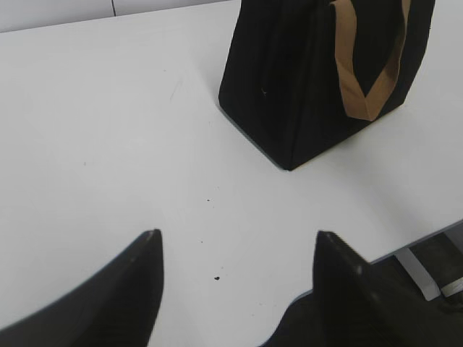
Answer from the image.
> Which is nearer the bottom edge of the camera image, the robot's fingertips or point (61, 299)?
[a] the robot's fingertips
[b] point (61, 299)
b
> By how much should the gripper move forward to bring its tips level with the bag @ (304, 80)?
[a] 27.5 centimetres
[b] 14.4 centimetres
a
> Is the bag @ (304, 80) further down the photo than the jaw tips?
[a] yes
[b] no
b
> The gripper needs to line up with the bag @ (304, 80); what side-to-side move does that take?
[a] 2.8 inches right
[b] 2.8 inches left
a
